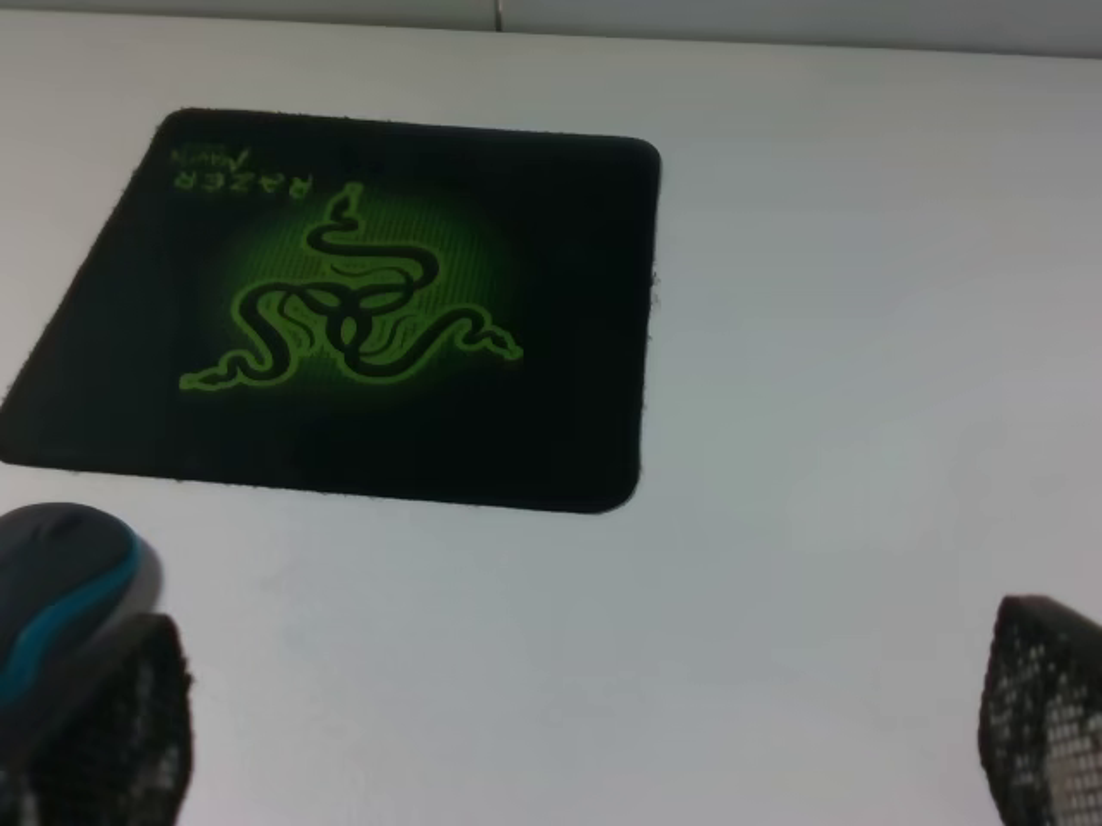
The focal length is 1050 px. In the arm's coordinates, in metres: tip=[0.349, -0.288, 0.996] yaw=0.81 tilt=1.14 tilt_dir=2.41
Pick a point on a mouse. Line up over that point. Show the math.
Mouse: pixel (61, 577)
Going straight down, the gripper lands: below the picture
Error right in the picture ≈ -0.183 m
Error up in the picture ≈ 0.156 m
Picture right, in the arm's axes = (cos(yaw), sin(yaw)) = (cos(0.81), sin(0.81)) = (0.689, 0.724)
Picture up, in the arm's axes = (-sin(yaw), cos(yaw)) = (-0.724, 0.689)
Move = error right * picture right + error up * picture up = -0.183 * (0.689, 0.724) + 0.156 * (-0.724, 0.689) = (-0.239, -0.025) m
Target = tip + move = (0.349, -0.288) + (-0.239, -0.025) = (0.110, -0.313) m
Length of the move = sqrt((-0.239)^2 + (-0.025)^2) = 0.240 m
Lined up before moving (within 0.02 m)? 0.240 >= 0.02, so no
